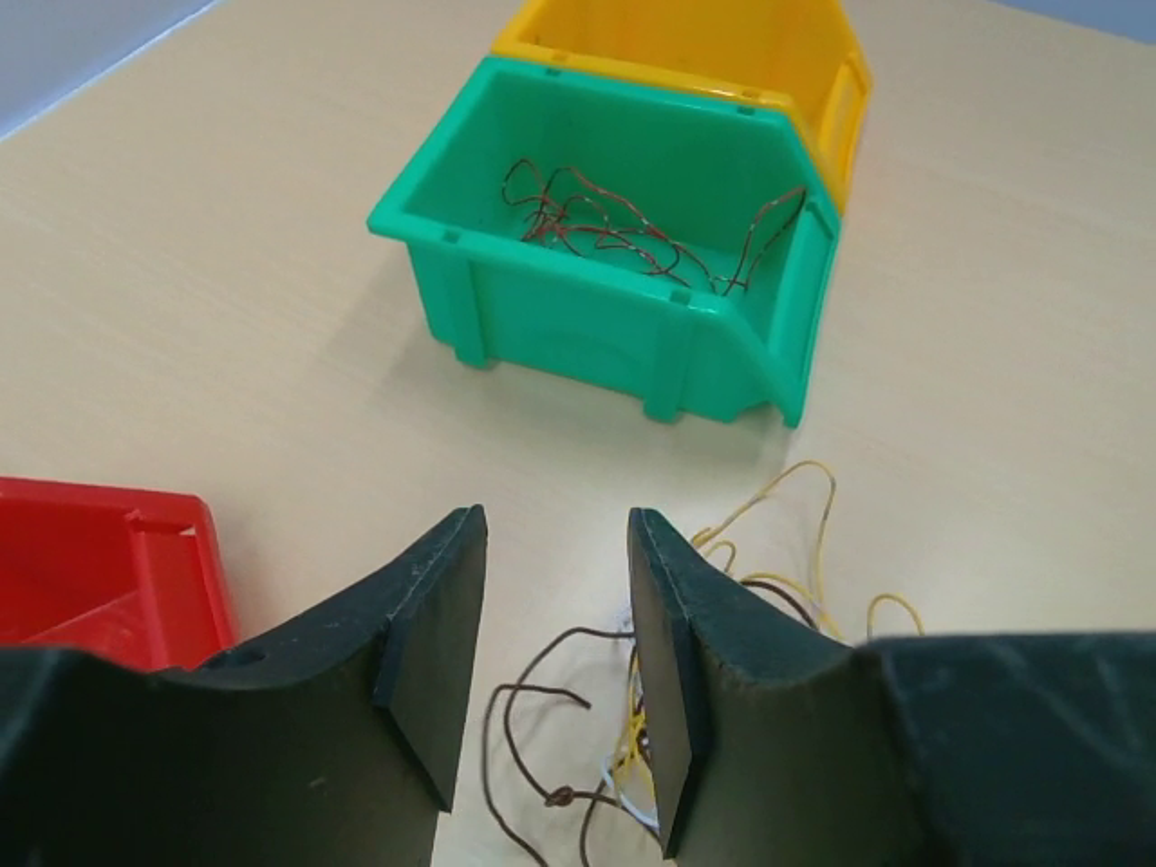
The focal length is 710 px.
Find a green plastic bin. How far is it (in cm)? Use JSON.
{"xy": [699, 161], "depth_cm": 32.3}
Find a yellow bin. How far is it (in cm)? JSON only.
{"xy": [784, 55], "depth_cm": 38.5}
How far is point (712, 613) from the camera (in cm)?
8.8
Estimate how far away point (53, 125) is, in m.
0.422
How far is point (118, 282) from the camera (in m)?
0.358
